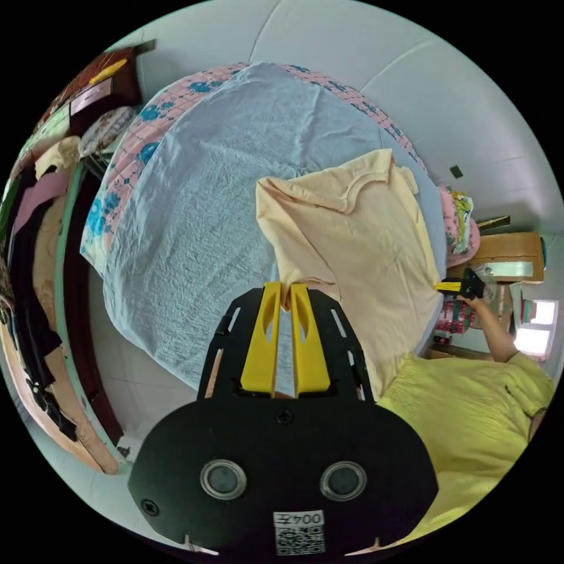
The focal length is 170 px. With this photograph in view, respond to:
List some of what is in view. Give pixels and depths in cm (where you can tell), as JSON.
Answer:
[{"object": "rack", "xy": [41, 235]}, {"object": "pale peach short-sleeve shirt", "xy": [353, 235], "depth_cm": 42.9}, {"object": "light blue sheet", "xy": [206, 206], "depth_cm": 30.7}, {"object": "floral quilt", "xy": [135, 135]}]

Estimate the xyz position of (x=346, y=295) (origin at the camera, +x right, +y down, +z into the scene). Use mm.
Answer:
(179, 23, 450)

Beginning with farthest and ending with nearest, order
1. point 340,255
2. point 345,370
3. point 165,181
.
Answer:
point 340,255, point 165,181, point 345,370

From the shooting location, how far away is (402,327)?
1.802 feet

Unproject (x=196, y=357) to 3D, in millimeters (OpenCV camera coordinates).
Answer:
(-187, 151, 308)

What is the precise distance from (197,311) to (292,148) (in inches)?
19.23

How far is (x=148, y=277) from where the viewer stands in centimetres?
26.5

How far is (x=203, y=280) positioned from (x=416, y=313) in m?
0.802

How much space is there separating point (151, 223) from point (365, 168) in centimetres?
66.4

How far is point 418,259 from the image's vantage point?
56.7 centimetres

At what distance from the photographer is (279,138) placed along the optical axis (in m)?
0.357

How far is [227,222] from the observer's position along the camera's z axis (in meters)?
0.325

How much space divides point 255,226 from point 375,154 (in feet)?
1.954

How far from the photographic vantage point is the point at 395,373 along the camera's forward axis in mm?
541

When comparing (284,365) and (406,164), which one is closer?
(284,365)

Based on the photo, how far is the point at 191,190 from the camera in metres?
0.291

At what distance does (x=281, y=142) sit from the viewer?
14.15 inches
